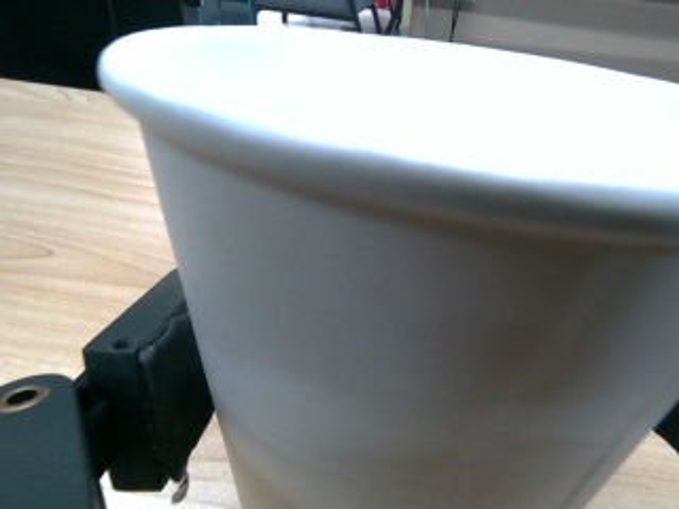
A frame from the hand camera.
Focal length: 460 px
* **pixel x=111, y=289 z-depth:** 193mm
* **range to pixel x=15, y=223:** 228mm
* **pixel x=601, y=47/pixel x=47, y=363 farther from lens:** pixel x=601, y=47
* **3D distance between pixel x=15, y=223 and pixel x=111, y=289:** 74mm
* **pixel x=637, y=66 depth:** 1230mm
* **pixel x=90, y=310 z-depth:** 184mm
